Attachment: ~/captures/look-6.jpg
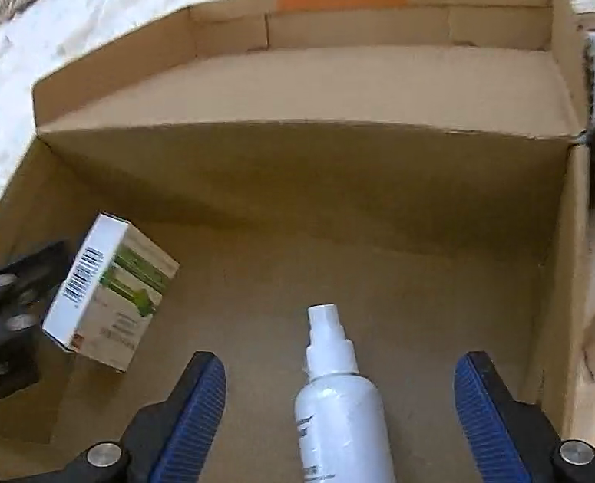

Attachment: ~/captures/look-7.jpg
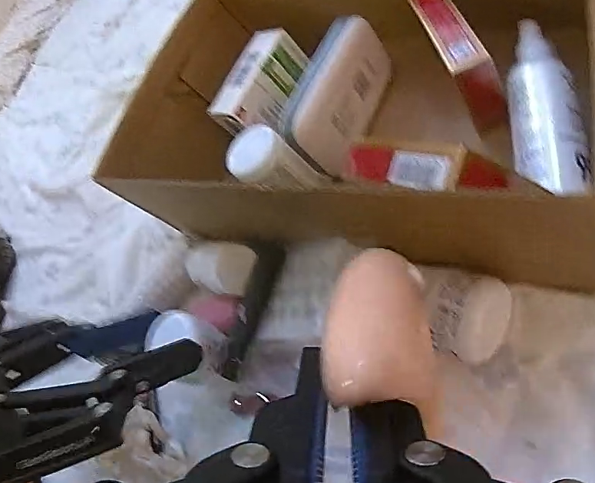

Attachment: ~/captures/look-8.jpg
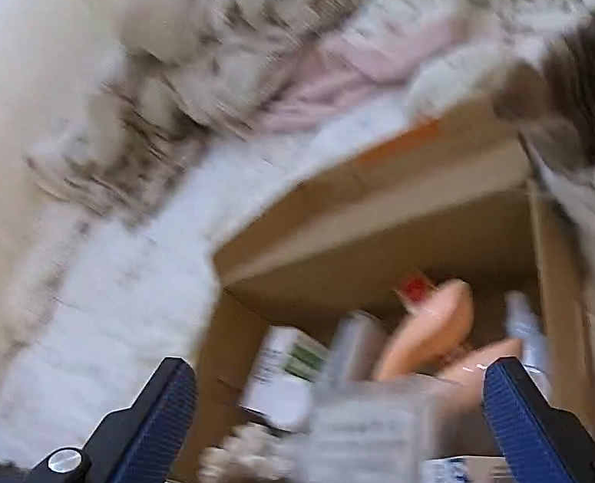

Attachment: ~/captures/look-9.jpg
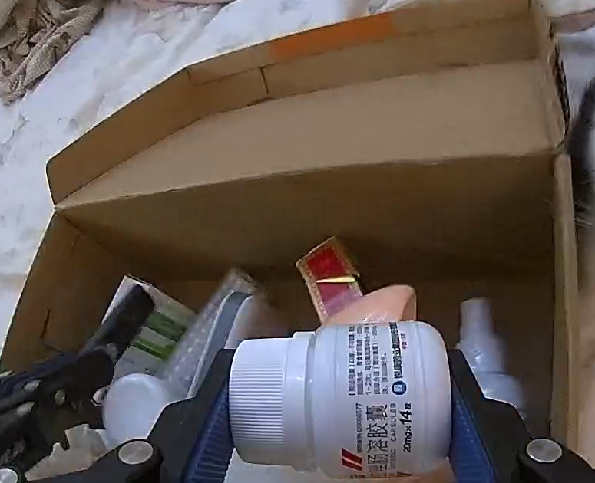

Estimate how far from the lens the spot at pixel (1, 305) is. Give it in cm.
Roughly 44.7 cm
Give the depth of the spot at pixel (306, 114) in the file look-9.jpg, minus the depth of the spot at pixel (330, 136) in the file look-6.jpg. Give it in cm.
10.4 cm
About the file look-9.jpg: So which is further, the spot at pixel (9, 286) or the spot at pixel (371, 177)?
The spot at pixel (9, 286)
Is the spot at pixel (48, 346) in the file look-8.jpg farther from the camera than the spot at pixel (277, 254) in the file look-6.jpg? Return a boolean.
True
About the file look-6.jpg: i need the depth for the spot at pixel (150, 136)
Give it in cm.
Roughly 21.5 cm
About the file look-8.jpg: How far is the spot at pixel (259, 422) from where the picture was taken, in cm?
Roughly 39.9 cm
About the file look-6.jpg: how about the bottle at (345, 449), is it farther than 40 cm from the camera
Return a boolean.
False
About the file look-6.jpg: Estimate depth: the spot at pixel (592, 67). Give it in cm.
Roughly 12.7 cm
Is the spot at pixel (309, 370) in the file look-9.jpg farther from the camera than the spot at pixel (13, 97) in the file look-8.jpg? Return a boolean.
False
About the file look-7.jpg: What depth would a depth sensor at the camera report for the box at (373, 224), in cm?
Roughly 18.9 cm
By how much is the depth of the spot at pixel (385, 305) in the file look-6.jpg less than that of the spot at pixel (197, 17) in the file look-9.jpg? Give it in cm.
28.1 cm
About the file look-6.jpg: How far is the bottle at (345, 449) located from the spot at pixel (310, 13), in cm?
Roughly 29.2 cm
